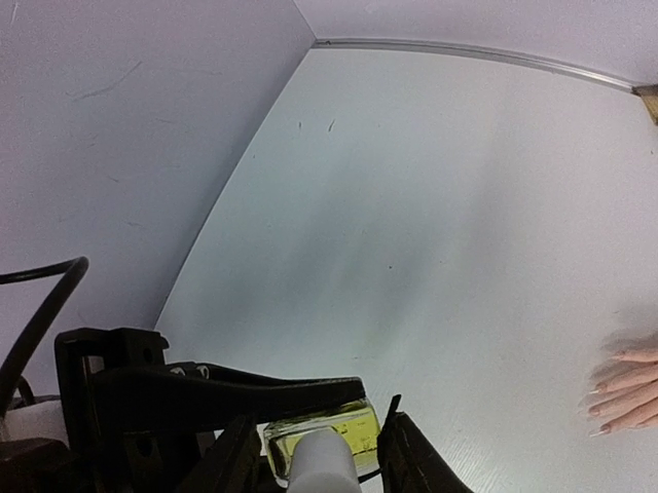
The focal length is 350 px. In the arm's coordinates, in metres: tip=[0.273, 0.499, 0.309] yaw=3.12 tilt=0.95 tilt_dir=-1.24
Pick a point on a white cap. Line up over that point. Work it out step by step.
White cap: at (324, 466)
Where the gripper would land: (443, 394)
Error right in the image ≈ 0.009 m (measured parallel to the ground, though from here the point appears left of the landing spot)
Error up in the image ≈ -0.007 m
Image right, in the arm's axes = (cos(yaw), sin(yaw)) = (cos(3.12), sin(3.12)) = (-1.000, 0.022)
Image up, in the arm's axes = (-sin(yaw), cos(yaw)) = (-0.022, -1.000)
Move = error right × image right + error up × image up = 0.009 × (-1.000, 0.022) + (-0.007) × (-0.022, -1.000) = (-0.009, 0.007) m
Target = tip + move = (0.273, 0.499) + (-0.009, 0.007) = (0.264, 0.506) m
Length of the move = √((-0.009)² + 0.007²) = 0.011 m
Lined up to begin with (within 0.02 m)? 0.011 < 0.02, so yes
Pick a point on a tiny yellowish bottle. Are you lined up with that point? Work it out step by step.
Tiny yellowish bottle: at (344, 427)
Where the gripper would land: (443, 394)
Error right in the image ≈ 0.002 m
Error up in the image ≈ -0.001 m
Image right, in the arm's axes = (cos(yaw), sin(yaw)) = (cos(3.12), sin(3.12)) = (-1.000, 0.022)
Image up, in the arm's axes = (-sin(yaw), cos(yaw)) = (-0.022, -1.000)
Move = error right × image right + error up × image up = 0.002 × (-1.000, 0.022) + (-0.001) × (-0.022, -1.000) = (-0.002, 0.001) m
Target = tip + move = (0.273, 0.499) + (-0.002, 0.001) = (0.271, 0.500) m
Length of the move = √((-0.002)² + 0.001²) = 0.002 m
Lined up (within 0.02 m)? 0.002 < 0.02, so yes
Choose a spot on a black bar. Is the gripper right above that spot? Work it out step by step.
Black bar: at (226, 388)
Where the gripper would land: (443, 394)
Error right in the image ≈ -0.028 m
Error up in the image ≈ 0.010 m
Image right, in the arm's axes = (cos(yaw), sin(yaw)) = (cos(3.12), sin(3.12)) = (-1.000, 0.022)
Image up, in the arm's axes = (-sin(yaw), cos(yaw)) = (-0.022, -1.000)
Move = error right × image right + error up × image up = -0.028 × (-1.000, 0.022) + 0.010 × (-0.022, -1.000) = (0.028, -0.011) m
Target = tip + move = (0.273, 0.499) + (0.028, -0.011) = (0.301, 0.488) m
Length of the move = √(0.028² + (-0.011)²) = 0.030 m
Lined up (within 0.02 m)? 0.030 ≥ 0.02, so no
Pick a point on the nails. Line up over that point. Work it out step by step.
Nails: at (600, 389)
Where the gripper would land: (443, 394)
Error right in the image ≈ 0.168 m
Error up in the image ≈ -0.018 m
Image right, in the arm's axes = (cos(yaw), sin(yaw)) = (cos(3.12), sin(3.12)) = (-1.000, 0.022)
Image up, in the arm's axes = (-sin(yaw), cos(yaw)) = (-0.022, -1.000)
Move = error right × image right + error up × image up = 0.168 × (-1.000, 0.022) + (-0.018) × (-0.022, -1.000) = (-0.168, 0.022) m
Target = tip + move = (0.273, 0.499) + (-0.168, 0.022) = (0.105, 0.521) m
Length of the move = √((-0.168)² + 0.022²) = 0.169 m
Lined up to begin with (within 0.02 m)? 0.169 ≥ 0.02, so no
